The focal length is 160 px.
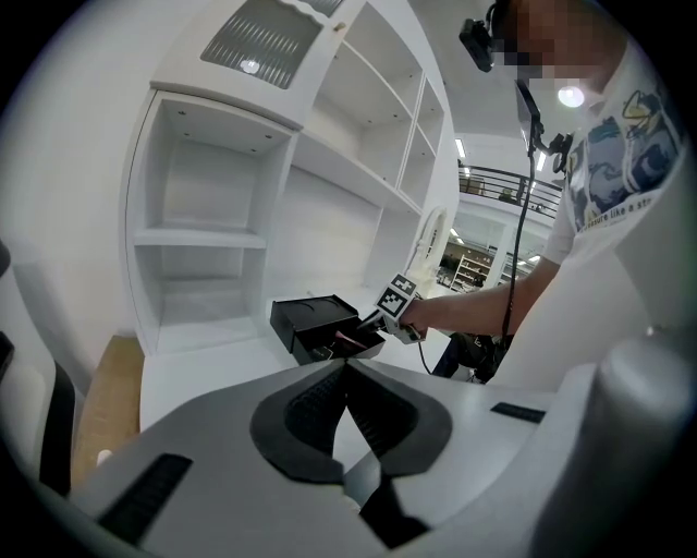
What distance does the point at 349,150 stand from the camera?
597 millimetres

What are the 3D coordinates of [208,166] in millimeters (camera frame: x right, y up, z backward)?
(-380, 318, -322)

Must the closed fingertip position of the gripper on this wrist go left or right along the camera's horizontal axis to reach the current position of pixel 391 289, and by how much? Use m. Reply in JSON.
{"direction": "right", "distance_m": 0.091}

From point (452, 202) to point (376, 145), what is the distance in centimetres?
181.7

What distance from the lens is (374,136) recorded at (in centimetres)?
56.8

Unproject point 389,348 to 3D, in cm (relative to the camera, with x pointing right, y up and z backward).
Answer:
(14.8, -22.8, -51.9)

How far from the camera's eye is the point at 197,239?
0.233 meters

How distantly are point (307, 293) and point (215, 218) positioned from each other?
476mm

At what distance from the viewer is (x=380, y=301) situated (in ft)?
1.178

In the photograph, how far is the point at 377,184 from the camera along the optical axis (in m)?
0.510

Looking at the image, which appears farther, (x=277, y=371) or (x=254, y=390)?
(x=277, y=371)

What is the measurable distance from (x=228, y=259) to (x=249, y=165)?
0.308 m

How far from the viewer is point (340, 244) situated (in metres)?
0.791

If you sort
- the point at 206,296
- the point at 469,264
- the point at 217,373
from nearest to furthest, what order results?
the point at 217,373 < the point at 206,296 < the point at 469,264

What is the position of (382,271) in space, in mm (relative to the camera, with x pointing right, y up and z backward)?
(219, 49, -941)

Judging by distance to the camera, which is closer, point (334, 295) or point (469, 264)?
point (334, 295)

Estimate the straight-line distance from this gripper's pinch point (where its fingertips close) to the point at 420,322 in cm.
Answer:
28.6

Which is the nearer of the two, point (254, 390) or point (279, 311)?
point (254, 390)

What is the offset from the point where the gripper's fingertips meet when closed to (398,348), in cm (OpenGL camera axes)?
(17.4, -18.1, -41.8)

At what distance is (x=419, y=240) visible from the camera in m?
1.463

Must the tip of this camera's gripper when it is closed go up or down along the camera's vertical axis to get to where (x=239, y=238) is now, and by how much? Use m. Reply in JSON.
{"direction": "up", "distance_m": 0.140}

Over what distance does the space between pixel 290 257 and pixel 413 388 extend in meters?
0.637

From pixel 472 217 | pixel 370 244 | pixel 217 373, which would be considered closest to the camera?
pixel 217 373

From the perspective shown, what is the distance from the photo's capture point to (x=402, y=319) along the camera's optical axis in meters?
0.352

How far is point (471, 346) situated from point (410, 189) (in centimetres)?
133.8

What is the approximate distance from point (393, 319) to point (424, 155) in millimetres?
843

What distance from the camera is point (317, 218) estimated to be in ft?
2.131
